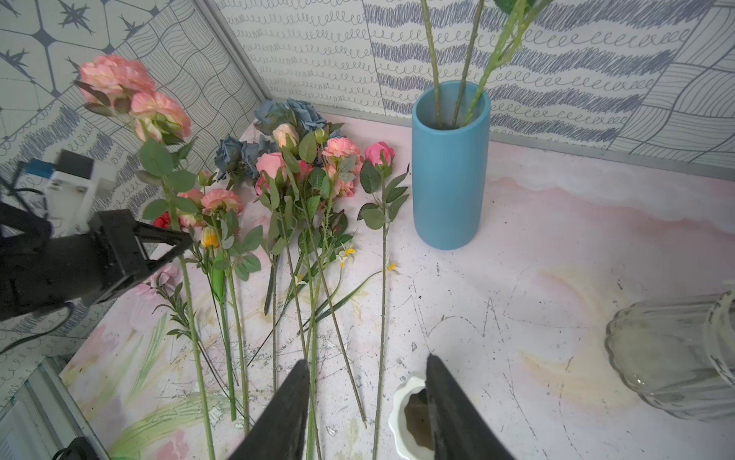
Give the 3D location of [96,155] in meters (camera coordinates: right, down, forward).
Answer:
(-0.510, -0.123, 0.489)

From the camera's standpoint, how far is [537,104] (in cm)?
42.1

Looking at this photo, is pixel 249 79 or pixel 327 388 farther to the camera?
pixel 249 79

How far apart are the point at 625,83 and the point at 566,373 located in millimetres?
362

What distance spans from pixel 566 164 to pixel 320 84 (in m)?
0.528

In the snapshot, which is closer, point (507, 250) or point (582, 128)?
point (507, 250)

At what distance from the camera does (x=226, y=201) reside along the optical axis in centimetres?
51.5

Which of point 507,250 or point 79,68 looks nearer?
point 507,250

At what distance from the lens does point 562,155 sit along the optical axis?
0.425 metres

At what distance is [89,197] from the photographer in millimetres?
270

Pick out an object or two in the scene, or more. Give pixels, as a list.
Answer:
- pink flower (114, 77)

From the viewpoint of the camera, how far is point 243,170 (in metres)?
0.569

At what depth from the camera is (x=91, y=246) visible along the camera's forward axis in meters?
0.245

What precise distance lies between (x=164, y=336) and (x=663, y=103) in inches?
33.28

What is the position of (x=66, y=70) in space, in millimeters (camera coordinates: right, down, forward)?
(-500, -241, 430)

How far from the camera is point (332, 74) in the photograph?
58.0cm

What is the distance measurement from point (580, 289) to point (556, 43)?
1.013 ft

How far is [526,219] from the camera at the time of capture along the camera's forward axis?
394 millimetres
